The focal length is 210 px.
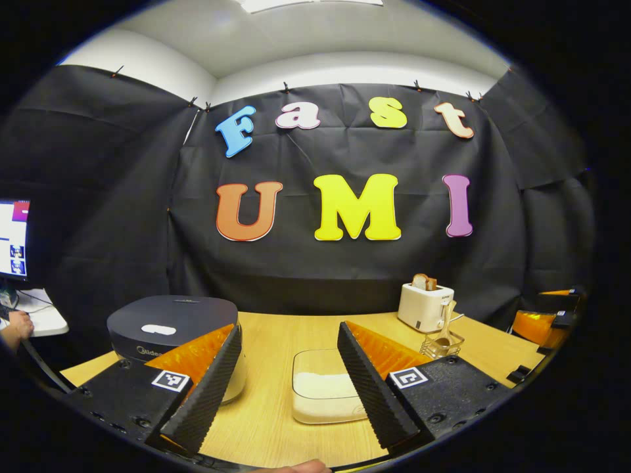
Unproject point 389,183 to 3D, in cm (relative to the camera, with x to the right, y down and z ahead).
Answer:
(28.8, -22.9, 74.6)

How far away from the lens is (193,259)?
0.816 meters

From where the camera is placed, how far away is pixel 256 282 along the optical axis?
0.790m

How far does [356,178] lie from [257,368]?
76.7cm

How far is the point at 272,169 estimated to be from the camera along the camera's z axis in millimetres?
843

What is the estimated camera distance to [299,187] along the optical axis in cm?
81.6

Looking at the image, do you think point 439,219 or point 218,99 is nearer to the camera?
point 439,219

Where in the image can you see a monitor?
(0,240)

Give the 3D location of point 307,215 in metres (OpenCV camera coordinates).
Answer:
(-0.031, -0.090, 0.799)

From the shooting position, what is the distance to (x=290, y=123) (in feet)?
2.762

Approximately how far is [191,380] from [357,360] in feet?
0.293

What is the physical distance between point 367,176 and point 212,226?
2.242 feet

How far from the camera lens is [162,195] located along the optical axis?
31.50 inches

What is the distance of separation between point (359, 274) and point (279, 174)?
0.562 m

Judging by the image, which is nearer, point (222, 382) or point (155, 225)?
point (222, 382)

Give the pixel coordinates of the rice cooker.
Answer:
[171,323]

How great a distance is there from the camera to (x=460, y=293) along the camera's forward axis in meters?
0.687

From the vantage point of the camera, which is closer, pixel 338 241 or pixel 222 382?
pixel 222 382

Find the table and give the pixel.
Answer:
(274, 420)

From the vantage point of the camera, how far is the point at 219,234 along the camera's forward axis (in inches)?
32.00
